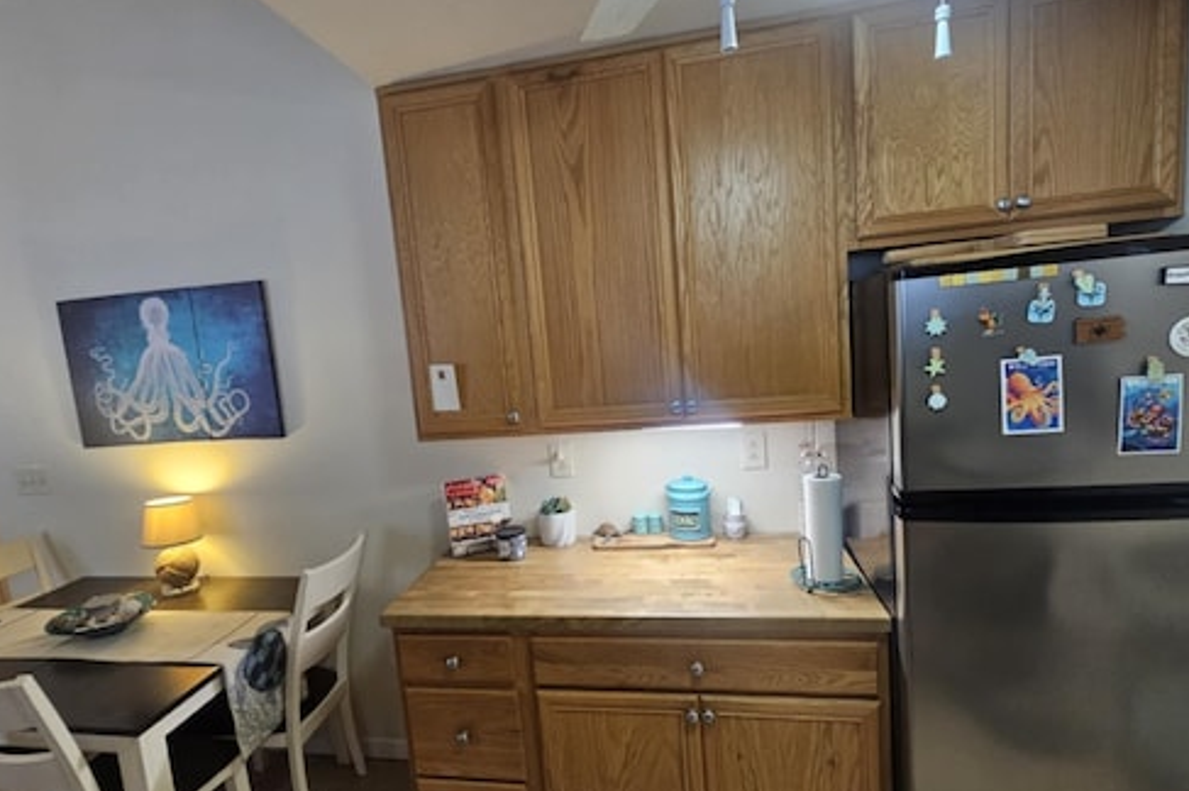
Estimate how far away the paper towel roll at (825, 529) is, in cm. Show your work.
Endpoints: (822, 471), (823, 587)
Actual span: about 29.7 cm
Span in pixels = sqrt((823 - 822)^2 + (587 - 471)^2) = 116 px
Focal length: about 650 px
Distance = focal length * actual span / span in pixels = 650 * 29.7 / 116 = 166.4 cm
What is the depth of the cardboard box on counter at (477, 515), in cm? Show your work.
Endpoints: (477, 476), (477, 553)
Actual span: about 26.2 cm
Span in pixels = 553 - 476 = 77 px
Distance = focal length * actual span / span in pixels = 650 * 26.2 / 77 = 221.2 cm
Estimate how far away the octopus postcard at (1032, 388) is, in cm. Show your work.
Endpoints: (1031, 350), (1031, 435)
Actual span: about 17.1 cm
Span in pixels = 435 - 350 = 85 px
Distance = focal length * actual span / span in pixels = 650 * 17.1 / 85 = 130.8 cm
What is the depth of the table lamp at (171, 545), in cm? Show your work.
Endpoints: (171, 495), (171, 595)
Actual span: about 37.7 cm
Span in pixels = 595 - 495 = 100 px
Distance = focal length * actual span / span in pixels = 650 * 37.7 / 100 = 245.1 cm
